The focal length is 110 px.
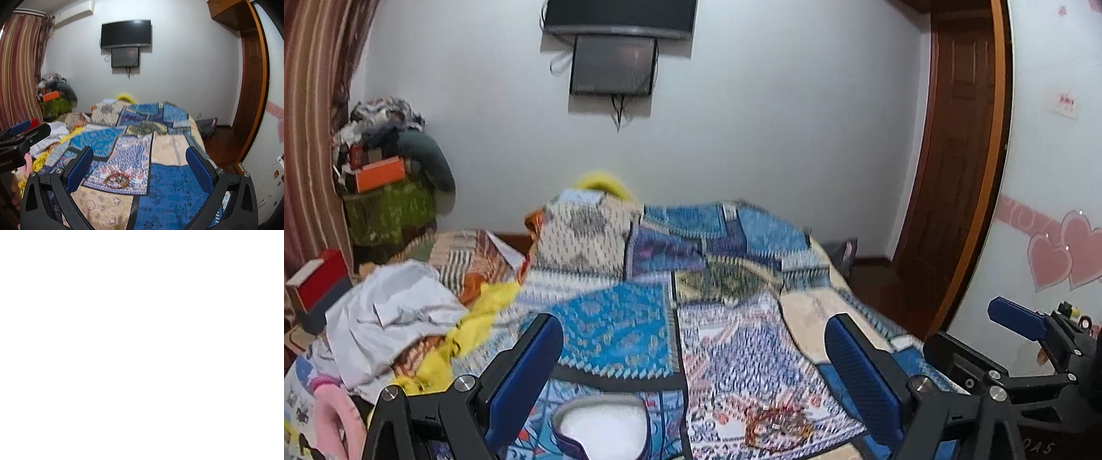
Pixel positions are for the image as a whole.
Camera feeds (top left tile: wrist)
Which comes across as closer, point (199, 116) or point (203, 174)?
point (203, 174)

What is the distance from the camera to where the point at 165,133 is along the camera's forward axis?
0.580 meters

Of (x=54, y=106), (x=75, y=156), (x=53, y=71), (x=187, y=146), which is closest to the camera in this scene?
(x=75, y=156)

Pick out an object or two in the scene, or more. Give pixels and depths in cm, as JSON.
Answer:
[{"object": "quilt", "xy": [170, 198], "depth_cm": 19.1}]

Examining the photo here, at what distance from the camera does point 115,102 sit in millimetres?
936

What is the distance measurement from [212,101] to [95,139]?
1872 millimetres

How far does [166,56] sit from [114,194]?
1.650 meters

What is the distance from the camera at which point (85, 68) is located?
151.2 cm

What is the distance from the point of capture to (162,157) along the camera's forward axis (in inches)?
14.38

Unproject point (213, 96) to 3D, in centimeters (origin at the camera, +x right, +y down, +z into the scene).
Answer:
(127.6, -34.5, 153.4)

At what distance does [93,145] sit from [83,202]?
29.3cm

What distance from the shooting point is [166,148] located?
422 millimetres

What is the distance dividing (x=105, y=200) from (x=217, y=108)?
209.0cm

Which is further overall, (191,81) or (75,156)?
(191,81)

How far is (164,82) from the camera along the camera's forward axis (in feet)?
5.037

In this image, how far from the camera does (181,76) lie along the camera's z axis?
4.834 feet

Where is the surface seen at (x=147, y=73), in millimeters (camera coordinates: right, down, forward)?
(135, -639, 1503)

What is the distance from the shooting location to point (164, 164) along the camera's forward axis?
32.7cm
